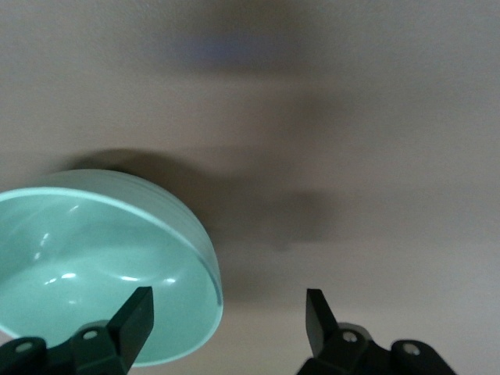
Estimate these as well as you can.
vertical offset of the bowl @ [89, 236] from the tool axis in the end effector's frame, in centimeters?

2.5 cm up

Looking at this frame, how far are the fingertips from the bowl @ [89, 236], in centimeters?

Around 10.5 cm

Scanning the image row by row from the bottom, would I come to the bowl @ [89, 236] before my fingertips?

No

